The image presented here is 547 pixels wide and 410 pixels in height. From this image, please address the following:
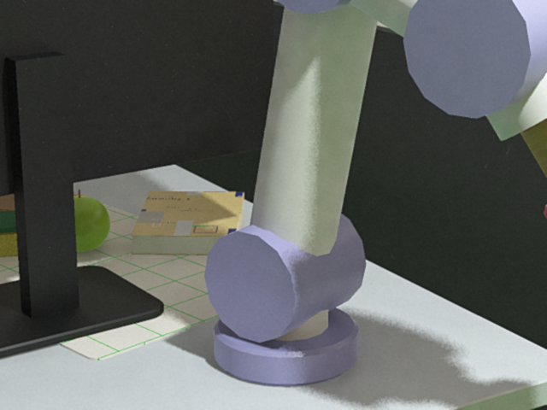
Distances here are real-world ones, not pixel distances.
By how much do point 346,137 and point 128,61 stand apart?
0.308 m

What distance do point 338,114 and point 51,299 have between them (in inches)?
15.54

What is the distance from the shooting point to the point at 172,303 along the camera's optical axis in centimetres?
139.6

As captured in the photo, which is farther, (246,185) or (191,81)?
(246,185)

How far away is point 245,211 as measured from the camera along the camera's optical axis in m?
1.720

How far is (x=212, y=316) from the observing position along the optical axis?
136.1 cm

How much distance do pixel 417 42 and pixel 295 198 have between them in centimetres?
23.5

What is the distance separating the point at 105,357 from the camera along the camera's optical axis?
1262 millimetres

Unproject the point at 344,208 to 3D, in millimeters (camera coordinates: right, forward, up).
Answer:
(102, 1862, -6)

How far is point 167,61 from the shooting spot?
54.33 inches

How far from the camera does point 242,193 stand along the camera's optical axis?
1706mm

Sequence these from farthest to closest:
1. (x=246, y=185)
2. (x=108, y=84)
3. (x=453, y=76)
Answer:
(x=246, y=185) > (x=108, y=84) > (x=453, y=76)

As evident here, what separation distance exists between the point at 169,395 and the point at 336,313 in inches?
7.80

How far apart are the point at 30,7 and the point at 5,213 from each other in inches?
15.17

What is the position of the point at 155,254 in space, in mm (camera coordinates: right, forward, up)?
(-143, 1547, -59)

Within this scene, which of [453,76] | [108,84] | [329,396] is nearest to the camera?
[453,76]

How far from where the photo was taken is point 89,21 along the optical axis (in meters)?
1.315

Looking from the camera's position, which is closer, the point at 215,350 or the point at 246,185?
the point at 215,350

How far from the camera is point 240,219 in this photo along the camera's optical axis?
1.632 m

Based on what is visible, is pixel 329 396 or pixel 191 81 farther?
pixel 191 81

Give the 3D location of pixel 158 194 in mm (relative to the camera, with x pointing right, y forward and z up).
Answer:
(-152, 1703, 14)

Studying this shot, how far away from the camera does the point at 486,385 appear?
1204mm

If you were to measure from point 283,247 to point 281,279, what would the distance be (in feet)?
0.097
